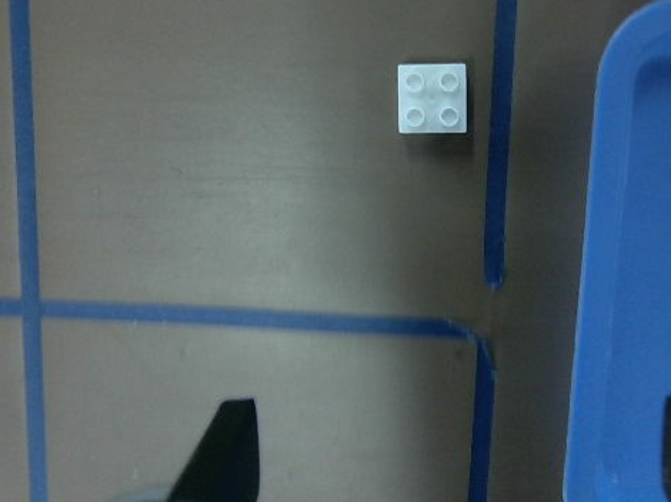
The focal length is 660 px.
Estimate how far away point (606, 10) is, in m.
0.322
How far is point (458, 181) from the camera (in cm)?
33.7
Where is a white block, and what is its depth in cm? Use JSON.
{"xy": [431, 87], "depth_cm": 31.7}
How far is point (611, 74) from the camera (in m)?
0.295
